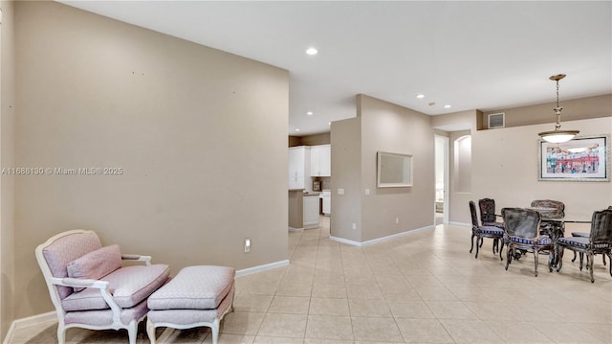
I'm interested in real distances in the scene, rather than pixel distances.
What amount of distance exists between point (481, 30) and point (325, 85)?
2.52 metres

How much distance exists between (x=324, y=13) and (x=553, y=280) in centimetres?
450

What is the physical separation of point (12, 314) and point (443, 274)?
15.6 ft

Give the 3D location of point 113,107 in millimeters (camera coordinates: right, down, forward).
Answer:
(-2029, -675, 2852)

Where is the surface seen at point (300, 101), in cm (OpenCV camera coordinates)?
(-12, -158, 604)

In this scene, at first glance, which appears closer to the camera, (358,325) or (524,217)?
(358,325)

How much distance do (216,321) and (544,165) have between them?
22.8 feet

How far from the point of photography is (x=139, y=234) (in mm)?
2988

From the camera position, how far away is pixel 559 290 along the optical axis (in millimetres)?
3312

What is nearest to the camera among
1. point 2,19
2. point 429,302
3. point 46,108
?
point 2,19

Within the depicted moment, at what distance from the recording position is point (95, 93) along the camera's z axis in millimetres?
2762

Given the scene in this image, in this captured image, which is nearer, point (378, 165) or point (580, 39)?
point (580, 39)

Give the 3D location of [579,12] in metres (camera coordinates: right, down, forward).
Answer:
(2.74, -1.59, 2.71)

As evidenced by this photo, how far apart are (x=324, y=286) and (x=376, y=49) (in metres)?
3.12

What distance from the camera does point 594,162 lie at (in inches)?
207

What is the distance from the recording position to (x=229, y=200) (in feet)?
11.9

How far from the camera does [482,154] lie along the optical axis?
21.7 feet

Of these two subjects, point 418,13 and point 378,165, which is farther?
point 378,165

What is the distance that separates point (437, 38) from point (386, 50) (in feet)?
1.97

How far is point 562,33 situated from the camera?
308cm

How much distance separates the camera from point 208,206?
346 centimetres

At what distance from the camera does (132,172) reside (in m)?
2.95

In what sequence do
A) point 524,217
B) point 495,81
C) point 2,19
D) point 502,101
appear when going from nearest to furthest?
1. point 2,19
2. point 524,217
3. point 495,81
4. point 502,101
